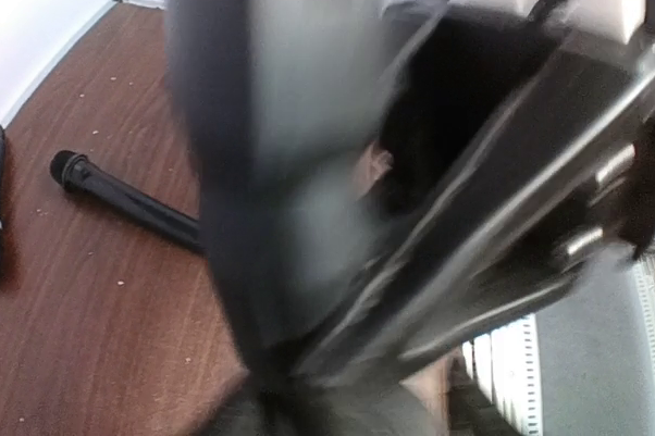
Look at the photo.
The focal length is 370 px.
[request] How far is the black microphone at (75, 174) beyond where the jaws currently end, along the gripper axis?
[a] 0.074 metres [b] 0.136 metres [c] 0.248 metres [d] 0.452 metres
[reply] [c]
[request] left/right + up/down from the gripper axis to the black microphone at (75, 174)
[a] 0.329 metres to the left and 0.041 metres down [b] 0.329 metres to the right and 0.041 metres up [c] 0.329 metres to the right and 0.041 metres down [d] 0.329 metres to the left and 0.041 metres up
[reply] [a]
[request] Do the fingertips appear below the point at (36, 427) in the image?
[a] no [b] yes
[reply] [a]
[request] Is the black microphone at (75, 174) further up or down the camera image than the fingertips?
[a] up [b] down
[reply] [a]
